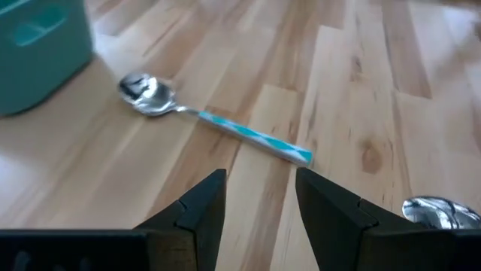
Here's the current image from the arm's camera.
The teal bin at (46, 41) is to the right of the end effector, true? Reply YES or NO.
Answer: NO.
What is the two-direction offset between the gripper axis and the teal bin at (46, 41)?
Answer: 167 millimeters to the left, then 62 millimeters up.
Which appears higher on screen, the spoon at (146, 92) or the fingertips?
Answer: The spoon at (146, 92).
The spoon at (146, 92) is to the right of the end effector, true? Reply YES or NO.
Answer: NO.
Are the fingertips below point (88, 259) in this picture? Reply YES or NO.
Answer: NO.
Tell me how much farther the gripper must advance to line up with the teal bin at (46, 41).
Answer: Around 109 millimeters.
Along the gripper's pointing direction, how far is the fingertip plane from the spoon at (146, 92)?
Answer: Around 117 millimeters.
